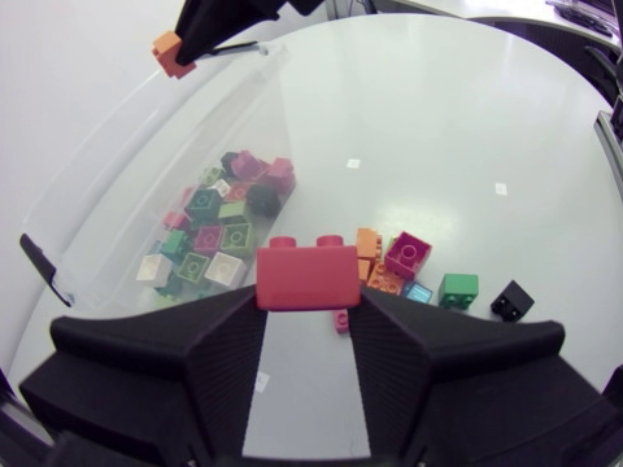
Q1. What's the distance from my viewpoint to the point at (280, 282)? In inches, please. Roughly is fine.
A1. 3

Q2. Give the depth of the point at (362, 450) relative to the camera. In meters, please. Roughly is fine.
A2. 0.20

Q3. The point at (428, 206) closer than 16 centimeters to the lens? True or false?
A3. false

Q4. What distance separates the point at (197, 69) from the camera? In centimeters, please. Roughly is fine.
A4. 29

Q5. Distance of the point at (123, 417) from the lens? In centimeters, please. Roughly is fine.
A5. 3

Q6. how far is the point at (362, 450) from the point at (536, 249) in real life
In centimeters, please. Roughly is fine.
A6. 26

